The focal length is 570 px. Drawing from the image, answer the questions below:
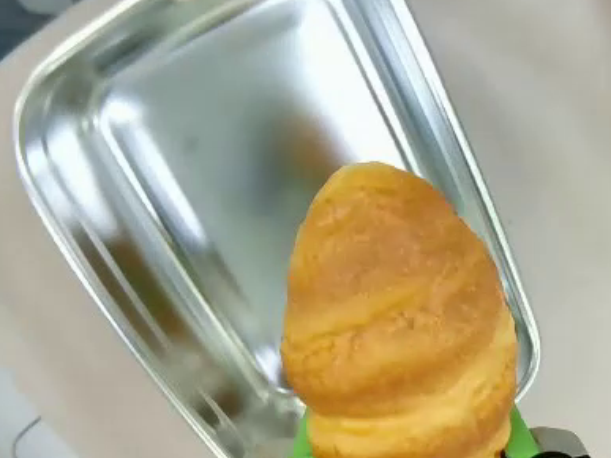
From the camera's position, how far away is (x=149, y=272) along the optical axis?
0.220m

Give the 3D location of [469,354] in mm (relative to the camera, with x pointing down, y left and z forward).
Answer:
(23, -29, 99)

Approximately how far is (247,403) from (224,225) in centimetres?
7.9

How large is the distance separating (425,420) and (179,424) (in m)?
0.196

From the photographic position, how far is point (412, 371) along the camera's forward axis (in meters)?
0.096

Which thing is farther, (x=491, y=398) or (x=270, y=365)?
(x=270, y=365)

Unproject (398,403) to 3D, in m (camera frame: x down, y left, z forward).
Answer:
(0.031, -0.016, 0.098)

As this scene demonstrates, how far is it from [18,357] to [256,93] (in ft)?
0.556

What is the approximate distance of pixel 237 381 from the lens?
0.791 ft

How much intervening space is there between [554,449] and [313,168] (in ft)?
0.477

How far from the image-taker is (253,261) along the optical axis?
23.4 cm

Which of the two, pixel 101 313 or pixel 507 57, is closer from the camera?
pixel 507 57

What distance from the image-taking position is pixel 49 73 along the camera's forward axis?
6.16 inches

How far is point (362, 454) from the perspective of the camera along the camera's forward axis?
0.101 metres

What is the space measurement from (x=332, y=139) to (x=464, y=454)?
141mm

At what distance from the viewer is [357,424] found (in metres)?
0.101

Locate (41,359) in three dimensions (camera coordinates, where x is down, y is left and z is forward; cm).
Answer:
(6.0, 12.7, 25.0)

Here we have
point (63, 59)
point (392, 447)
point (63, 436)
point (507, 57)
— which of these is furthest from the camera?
point (63, 436)

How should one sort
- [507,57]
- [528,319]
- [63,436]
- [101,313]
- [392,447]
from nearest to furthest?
1. [392,447]
2. [528,319]
3. [507,57]
4. [101,313]
5. [63,436]

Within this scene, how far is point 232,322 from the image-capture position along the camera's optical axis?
240 millimetres

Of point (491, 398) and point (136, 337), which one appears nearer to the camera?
point (491, 398)

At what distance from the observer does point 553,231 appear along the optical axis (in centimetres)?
23.5

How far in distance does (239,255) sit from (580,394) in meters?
0.189
